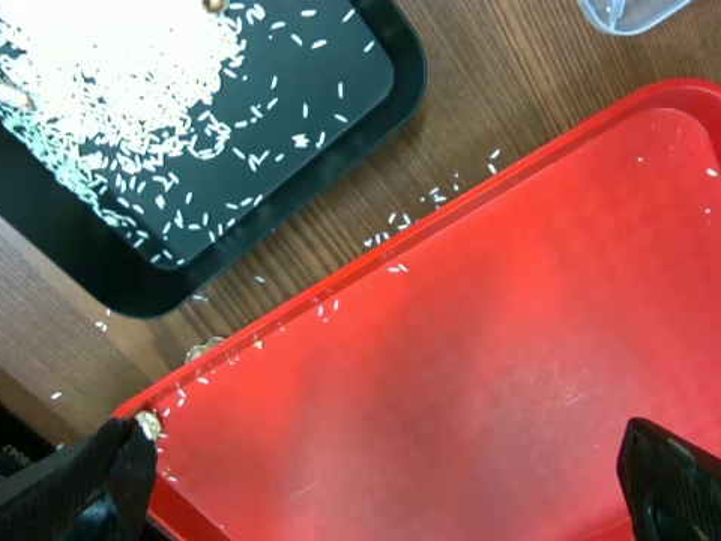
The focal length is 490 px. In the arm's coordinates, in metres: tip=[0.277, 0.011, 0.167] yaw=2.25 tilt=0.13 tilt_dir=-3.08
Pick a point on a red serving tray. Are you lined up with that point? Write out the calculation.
Red serving tray: pixel (434, 392)
Spot straight below the gripper: (359, 220)
Offset right in the image ≈ 0.046 m
Offset up in the image ≈ -0.110 m
Image right, in the arm's axes = (cos(yaw), sin(yaw)) = (cos(2.25), sin(2.25)) = (-0.628, 0.778)
Image up, in the arm's axes = (-sin(yaw), cos(yaw)) = (-0.778, -0.628)
Move = offset right * image right + offset up * image up = 0.046 * (-0.628, 0.778) + (-0.110) * (-0.778, -0.628) = (0.057, 0.105) m
Target = tip + move = (0.277, 0.011) + (0.057, 0.105) = (0.334, 0.116) m
Distance to move = sqrt(0.057^2 + 0.105^2) = 0.119 m
Lined up (within 0.02 m)? 0.119 >= 0.02, so no
